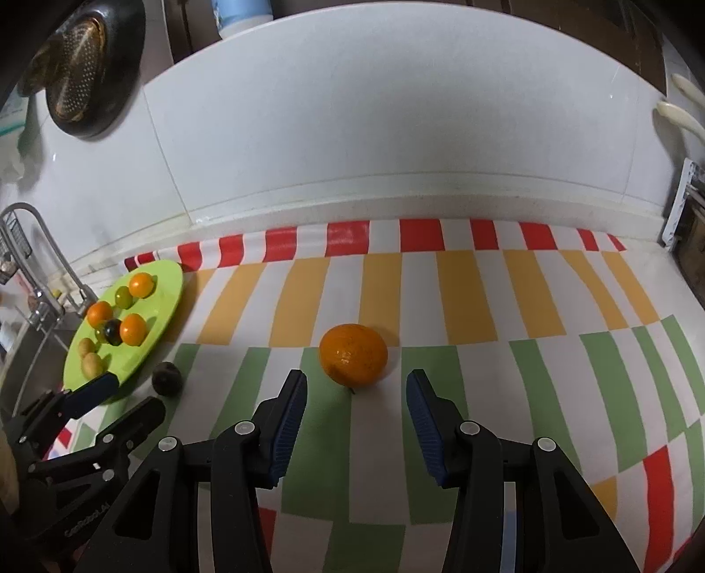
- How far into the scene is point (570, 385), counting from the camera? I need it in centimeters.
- 13.7cm
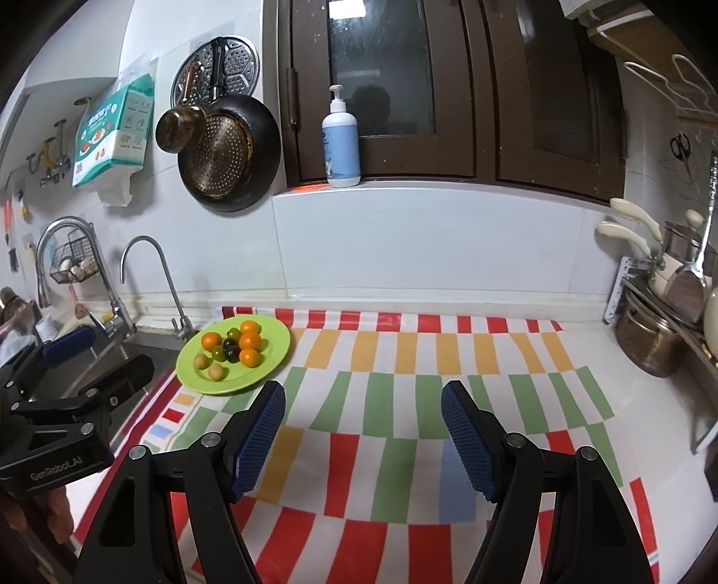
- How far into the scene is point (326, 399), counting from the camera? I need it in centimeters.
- 37.0cm
